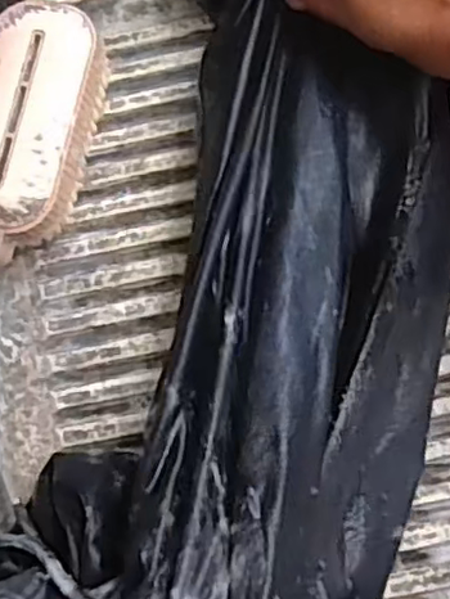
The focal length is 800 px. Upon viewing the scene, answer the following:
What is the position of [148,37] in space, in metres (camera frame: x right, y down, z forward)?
(-0.041, -0.141, 0.422)

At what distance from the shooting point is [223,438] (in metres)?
0.324

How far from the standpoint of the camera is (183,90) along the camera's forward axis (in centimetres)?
41.9

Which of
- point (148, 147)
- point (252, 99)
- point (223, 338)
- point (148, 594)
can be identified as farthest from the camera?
point (148, 147)

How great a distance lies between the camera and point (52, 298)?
40.5cm

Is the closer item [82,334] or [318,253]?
[318,253]

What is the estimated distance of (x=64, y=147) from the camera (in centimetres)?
37.7

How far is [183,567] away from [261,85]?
0.219 meters

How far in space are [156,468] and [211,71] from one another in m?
0.190

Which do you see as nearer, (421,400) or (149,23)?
(421,400)

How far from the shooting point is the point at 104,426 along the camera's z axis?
0.389 meters

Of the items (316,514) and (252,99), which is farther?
(252,99)

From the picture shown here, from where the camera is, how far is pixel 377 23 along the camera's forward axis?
36.1 centimetres

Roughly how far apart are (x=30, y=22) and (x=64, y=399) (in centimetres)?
18.6

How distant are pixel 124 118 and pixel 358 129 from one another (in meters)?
0.123

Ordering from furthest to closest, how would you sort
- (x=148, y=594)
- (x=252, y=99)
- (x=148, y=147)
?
(x=148, y=147), (x=252, y=99), (x=148, y=594)

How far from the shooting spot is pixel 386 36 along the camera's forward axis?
1.188 ft

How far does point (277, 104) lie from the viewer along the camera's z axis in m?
0.387

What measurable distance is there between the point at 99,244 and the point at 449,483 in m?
0.204

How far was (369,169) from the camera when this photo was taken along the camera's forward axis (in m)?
0.382

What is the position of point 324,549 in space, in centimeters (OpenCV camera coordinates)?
(4.0, 10.0, 32.3)

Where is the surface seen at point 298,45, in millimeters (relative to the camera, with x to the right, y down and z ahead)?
(37, -127, 393)

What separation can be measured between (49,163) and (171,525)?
0.576 ft
